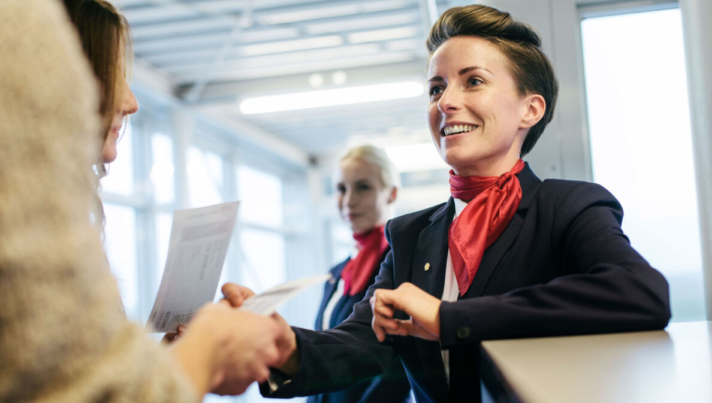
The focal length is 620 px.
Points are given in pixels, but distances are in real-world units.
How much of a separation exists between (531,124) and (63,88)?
139 cm

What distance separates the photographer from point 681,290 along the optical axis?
2.31 meters

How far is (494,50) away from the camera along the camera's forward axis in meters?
1.78

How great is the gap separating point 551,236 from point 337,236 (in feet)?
42.5

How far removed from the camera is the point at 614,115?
2.41 meters

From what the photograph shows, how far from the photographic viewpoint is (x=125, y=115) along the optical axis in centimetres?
182

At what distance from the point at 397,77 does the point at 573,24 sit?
240 inches

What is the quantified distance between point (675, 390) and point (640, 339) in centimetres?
41

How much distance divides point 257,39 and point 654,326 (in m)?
7.03

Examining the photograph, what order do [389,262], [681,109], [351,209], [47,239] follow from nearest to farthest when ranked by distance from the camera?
[47,239] → [389,262] → [681,109] → [351,209]

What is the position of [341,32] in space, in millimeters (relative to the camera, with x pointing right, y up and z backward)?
(-178, 2051, -7523)

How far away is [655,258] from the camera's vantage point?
2.32m

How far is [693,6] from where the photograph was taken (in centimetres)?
214

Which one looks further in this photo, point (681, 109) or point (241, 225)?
point (241, 225)

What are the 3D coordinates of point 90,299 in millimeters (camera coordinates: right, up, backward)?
(-317, -117, -740)

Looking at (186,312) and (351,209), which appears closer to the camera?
(186,312)

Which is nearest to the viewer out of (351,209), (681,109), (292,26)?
(681,109)

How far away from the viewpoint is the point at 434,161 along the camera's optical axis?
527 inches

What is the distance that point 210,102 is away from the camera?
8.73 m

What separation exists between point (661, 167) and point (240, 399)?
9.17 metres

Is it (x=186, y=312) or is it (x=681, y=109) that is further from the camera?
(x=681, y=109)

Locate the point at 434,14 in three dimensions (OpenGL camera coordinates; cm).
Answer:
(85, 202, -667)
